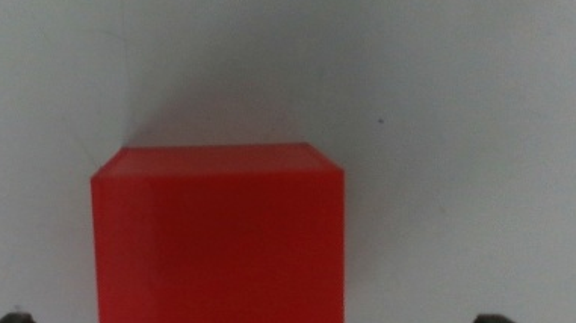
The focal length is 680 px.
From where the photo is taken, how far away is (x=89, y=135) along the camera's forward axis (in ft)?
0.55

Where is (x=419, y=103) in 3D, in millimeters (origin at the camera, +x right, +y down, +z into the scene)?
(33, -15, 179)

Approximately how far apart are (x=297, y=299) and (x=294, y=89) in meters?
0.06

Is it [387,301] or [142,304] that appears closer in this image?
[142,304]

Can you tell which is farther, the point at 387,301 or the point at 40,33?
the point at 387,301

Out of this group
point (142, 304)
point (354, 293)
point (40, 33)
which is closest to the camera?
point (142, 304)

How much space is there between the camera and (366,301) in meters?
0.18

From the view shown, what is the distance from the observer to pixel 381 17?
17.5 cm

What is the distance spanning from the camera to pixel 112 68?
0.17 metres

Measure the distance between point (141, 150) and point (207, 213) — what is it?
4.9cm

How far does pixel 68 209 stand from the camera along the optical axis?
0.556ft

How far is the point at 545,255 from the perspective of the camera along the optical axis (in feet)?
0.62

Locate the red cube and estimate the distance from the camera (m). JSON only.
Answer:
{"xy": [221, 279], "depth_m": 0.129}

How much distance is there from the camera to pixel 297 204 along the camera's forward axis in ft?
0.42

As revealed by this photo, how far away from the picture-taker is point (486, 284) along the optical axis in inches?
7.39

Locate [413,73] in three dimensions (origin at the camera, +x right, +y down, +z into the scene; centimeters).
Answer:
(3.1, -2.2, 17.8)

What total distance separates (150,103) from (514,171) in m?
0.10
